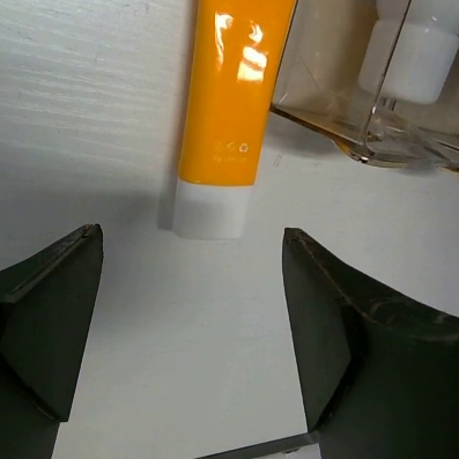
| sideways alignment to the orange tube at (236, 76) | 0.7 in right. |
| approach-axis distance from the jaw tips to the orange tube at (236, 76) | 2.6 in. |
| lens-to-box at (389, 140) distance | 6.9 in. |
